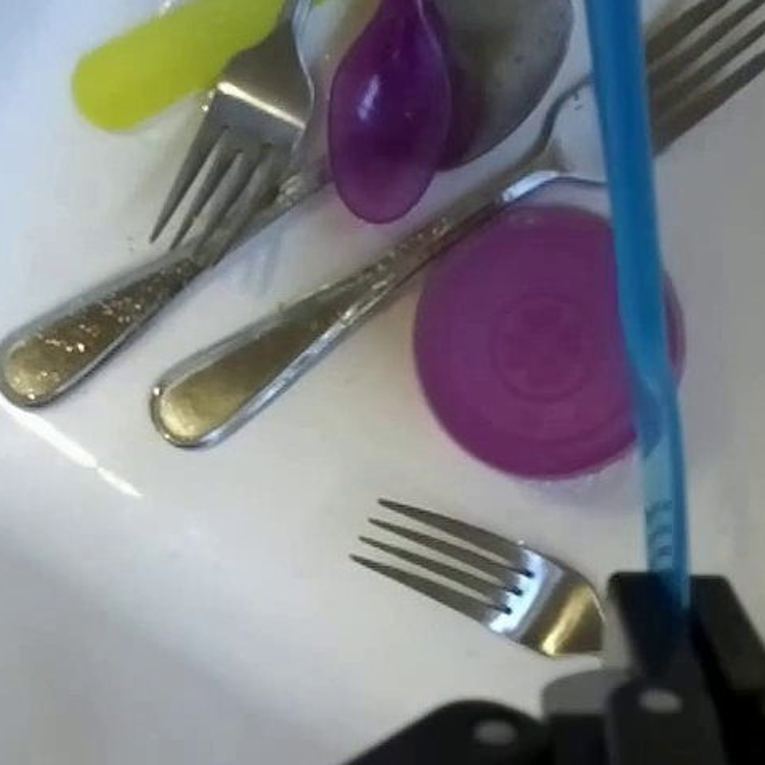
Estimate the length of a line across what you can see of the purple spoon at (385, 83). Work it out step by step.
Physical size ≈ 3.3 cm
Endpoints: (329, 86), (451, 81)
Size in pixels = √((451 − 329)² + (86 − 81)²) = 122 px
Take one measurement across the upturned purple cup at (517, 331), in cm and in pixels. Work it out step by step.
Physical size ≈ 5.9 cm
Endpoints: (504, 210), (534, 479)
Size in pixels = √((534 − 504)² + (479 − 210)²) = 271 px
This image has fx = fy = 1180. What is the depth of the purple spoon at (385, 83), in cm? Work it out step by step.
Distance from the camera = focal length × physical size ÷ size in pixels = 1180 × 3.3 ÷ 122 = 31.9 cm
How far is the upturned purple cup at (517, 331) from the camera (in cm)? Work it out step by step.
Distance from the camera = focal length × physical size ÷ size in pixels = 1180 × 5.9 ÷ 271 = 25.7 cm
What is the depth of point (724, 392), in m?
0.338
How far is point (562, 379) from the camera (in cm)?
25.7
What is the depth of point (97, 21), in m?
0.328
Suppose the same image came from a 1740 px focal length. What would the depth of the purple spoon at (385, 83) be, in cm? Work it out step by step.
Distance from the camera = focal length × physical size ÷ size in pixels = 1740 × 3.3 ÷ 122 = 47.1 cm
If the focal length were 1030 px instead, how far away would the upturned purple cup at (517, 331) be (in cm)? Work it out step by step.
Distance from the camera = focal length × physical size ÷ size in pixels = 1030 × 5.9 ÷ 271 = 22.4 cm
